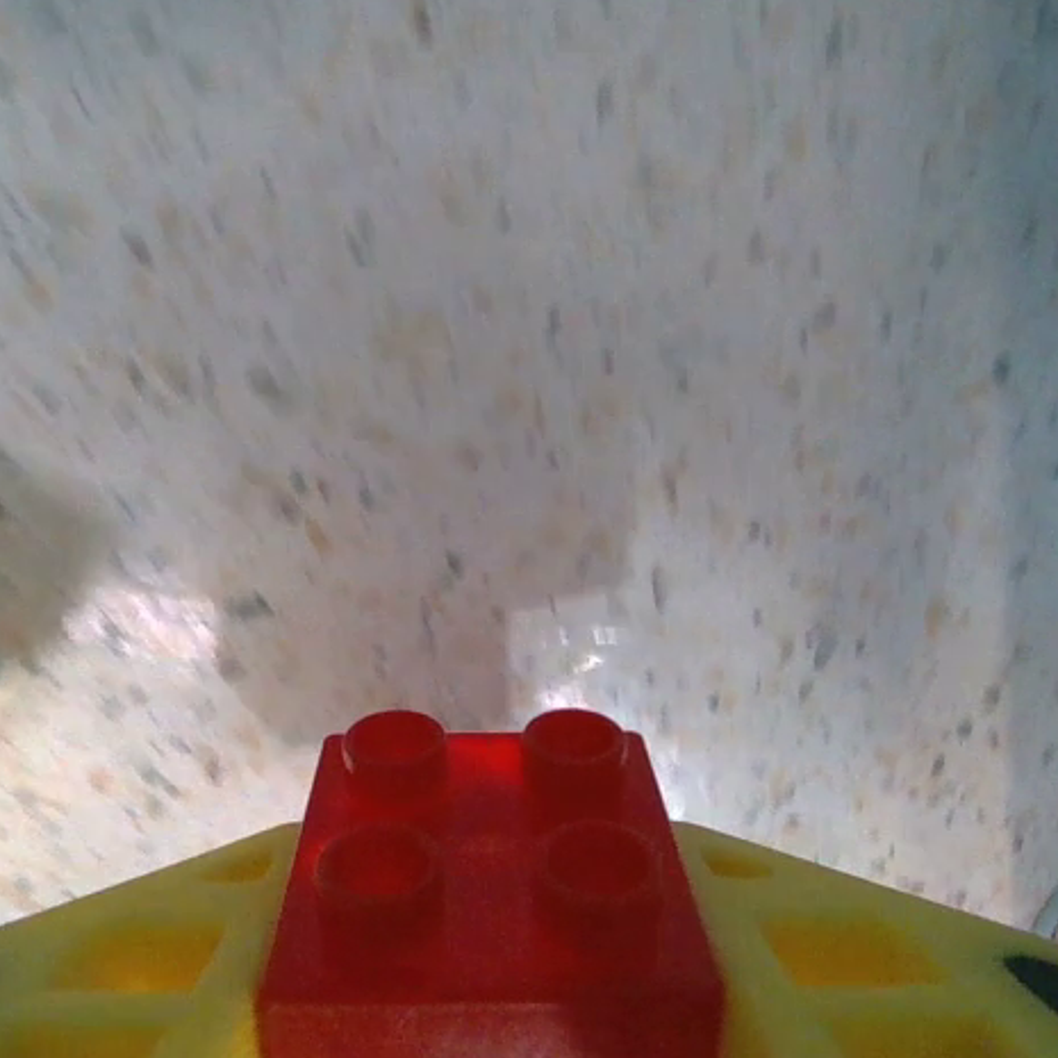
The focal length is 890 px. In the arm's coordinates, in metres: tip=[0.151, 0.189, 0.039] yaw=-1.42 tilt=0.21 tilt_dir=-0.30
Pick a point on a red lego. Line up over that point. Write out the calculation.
Red lego: pixel (492, 918)
Going straight down, the gripper lands at: (462, 727)
Gap right in the picture ≈ -0.002 m
Gap up in the picture ≈ 0.011 m (measured parallel to the ground, though from here the point appears below the landing spot)
Picture right, in the arm's axes = (cos(yaw), sin(yaw)) = (cos(-1.42), sin(-1.42)) = (0.150, -0.989)
Picture up, in the arm's axes = (-sin(yaw), cos(yaw)) = (0.989, 0.150)
Move = gap right × picture right + gap up × picture up = -0.002 × (0.150, -0.989) + 0.011 × (0.989, 0.150) = (0.011, 0.004) m
Goal = tip + move = (0.151, 0.189) + (0.011, 0.004) = (0.162, 0.193) m
Length of the move = √(0.011² + 0.004²) = 0.012 m
Lined up before the move (within 0.02 m)? 0.012 < 0.02, so yes
